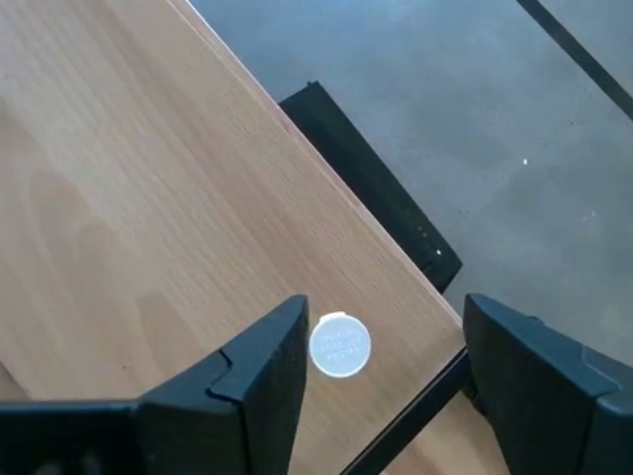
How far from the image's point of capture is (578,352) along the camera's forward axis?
0.069 m

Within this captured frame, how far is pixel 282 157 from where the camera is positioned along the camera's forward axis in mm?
275

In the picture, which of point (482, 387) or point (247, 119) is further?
point (247, 119)

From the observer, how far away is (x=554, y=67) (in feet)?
4.776

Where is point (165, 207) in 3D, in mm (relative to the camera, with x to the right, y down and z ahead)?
(-88, -17, 260)

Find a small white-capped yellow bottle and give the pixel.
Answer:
[340, 346]

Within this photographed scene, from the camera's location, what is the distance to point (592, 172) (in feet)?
4.503

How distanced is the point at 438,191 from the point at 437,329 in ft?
3.662

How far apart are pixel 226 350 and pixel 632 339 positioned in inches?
61.95

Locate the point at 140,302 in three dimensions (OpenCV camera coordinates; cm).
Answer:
(-9.6, 3.6, 24.4)

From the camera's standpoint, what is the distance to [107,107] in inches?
10.69

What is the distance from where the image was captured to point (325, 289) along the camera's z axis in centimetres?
25.5

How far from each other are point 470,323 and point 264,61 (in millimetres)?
1396

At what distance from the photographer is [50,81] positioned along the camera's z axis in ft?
0.892

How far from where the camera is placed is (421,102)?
4.511ft

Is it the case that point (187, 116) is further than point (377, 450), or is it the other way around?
point (187, 116)

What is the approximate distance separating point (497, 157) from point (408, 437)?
1.323m

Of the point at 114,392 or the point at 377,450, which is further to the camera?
the point at 114,392
